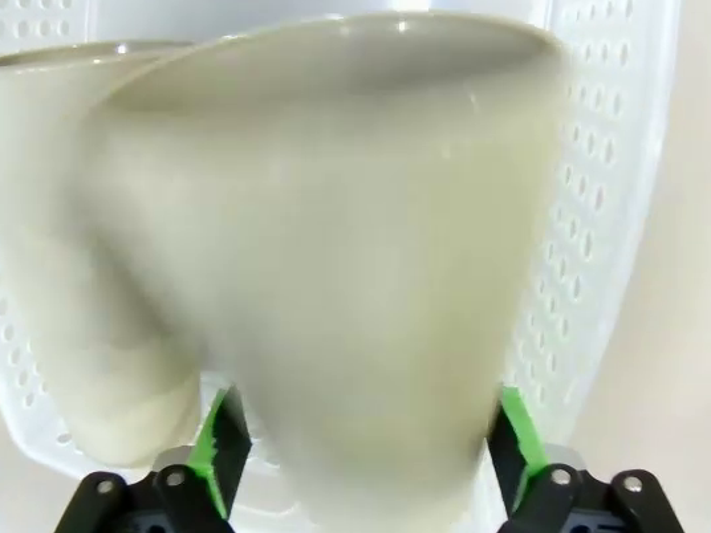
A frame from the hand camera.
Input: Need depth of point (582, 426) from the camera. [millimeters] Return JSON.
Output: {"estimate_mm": 203}
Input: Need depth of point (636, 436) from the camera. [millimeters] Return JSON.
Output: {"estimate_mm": 200}
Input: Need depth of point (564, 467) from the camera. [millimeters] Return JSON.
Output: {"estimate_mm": 92}
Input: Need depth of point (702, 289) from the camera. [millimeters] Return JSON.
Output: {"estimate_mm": 176}
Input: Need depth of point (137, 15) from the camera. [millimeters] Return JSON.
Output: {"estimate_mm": 182}
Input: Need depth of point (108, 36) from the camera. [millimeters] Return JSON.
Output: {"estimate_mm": 186}
